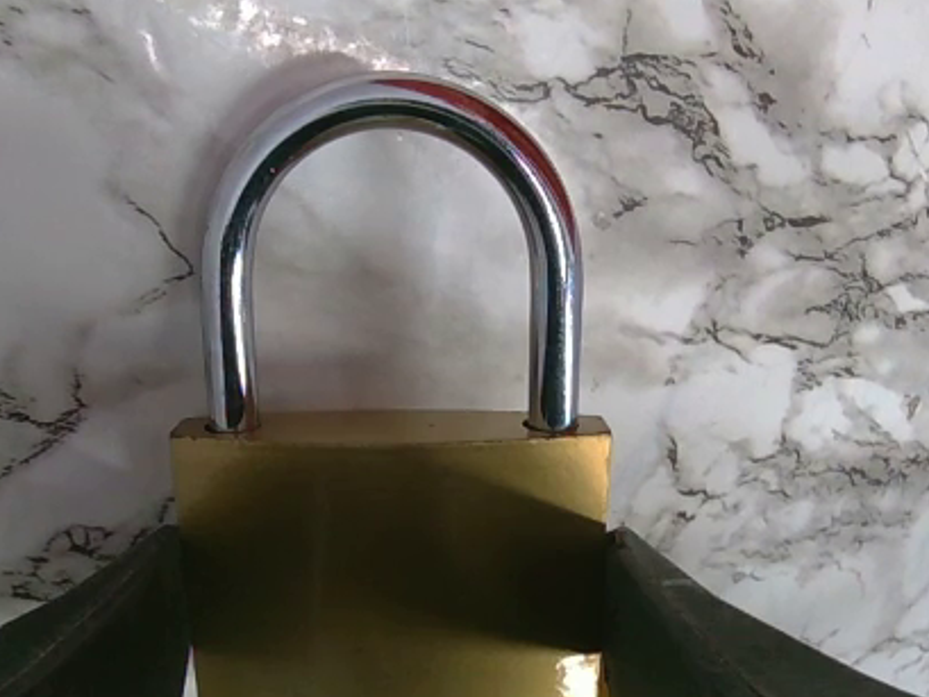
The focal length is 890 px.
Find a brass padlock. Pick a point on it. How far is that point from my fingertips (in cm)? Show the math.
Where the fingertips would meet: pixel (397, 545), depth ≈ 14.9 cm
Brass padlock: pixel (396, 559), depth ≈ 13.3 cm
Forward = object depth - fingertip depth = 13.3 - 14.9 = -1.6 cm
Right of the fingertips ≈ 0.1 cm
Down from the fingertips ≈ 0.0 cm
Distance = √(forward² + right² + down²) = √((-1.6)² + 0.1² + 0.0²) = 1.6 cm
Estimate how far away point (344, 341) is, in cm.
15.1
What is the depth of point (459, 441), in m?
0.129
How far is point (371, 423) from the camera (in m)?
0.139
